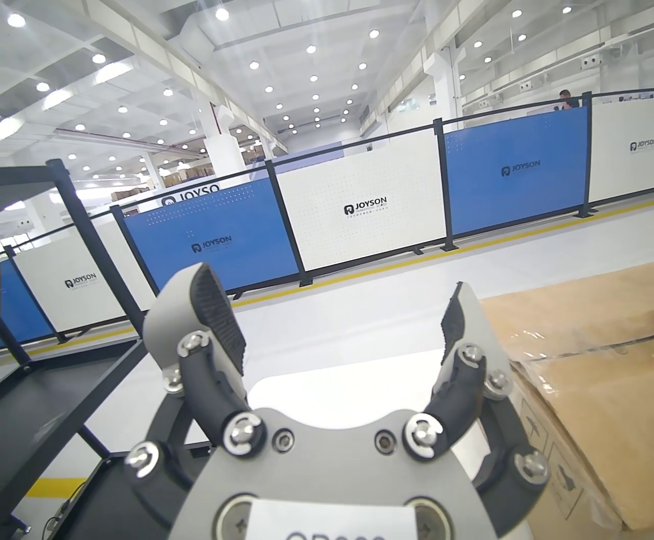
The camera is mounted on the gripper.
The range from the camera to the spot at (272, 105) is 622.2 cm.
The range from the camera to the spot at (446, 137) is 206.5 cm.
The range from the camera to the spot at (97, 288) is 230.9 cm.
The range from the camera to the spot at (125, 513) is 49.2 cm.
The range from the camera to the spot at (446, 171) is 216.6 cm.
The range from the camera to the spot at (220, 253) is 228.7 cm.
